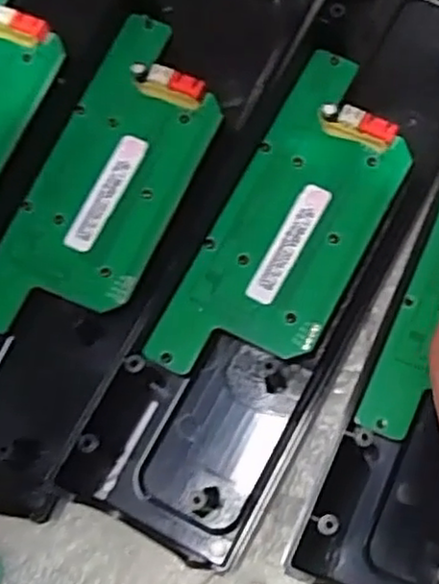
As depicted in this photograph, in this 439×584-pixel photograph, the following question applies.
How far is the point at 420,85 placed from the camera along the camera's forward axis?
10.86 inches

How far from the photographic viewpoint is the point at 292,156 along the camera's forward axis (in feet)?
0.865

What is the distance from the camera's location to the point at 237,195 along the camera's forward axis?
263mm

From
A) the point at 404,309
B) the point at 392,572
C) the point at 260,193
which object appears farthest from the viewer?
the point at 260,193

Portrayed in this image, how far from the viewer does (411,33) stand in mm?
283

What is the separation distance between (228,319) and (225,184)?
0.053m

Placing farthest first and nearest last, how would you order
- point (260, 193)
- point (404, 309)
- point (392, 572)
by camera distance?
point (260, 193), point (404, 309), point (392, 572)

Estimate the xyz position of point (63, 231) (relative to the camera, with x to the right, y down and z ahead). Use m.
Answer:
(-0.057, -0.021, 0.269)

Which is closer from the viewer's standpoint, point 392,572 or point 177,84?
point 392,572

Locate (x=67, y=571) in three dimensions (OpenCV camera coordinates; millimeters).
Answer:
(-53, 100, 240)

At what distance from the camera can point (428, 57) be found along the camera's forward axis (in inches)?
10.97

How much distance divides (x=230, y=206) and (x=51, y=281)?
0.072 m

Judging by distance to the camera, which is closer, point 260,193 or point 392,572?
point 392,572

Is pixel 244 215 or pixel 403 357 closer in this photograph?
pixel 403 357

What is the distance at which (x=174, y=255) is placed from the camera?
259mm

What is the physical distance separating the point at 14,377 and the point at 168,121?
4.50 inches

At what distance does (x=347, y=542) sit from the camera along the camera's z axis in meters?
0.219

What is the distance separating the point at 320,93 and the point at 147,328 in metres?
0.113

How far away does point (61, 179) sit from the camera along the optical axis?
277 millimetres

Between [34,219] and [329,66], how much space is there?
12.8 centimetres

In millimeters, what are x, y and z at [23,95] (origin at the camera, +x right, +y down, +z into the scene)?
(-75, -75, 293)

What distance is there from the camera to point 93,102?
0.285 m

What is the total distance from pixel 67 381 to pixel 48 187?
75 mm
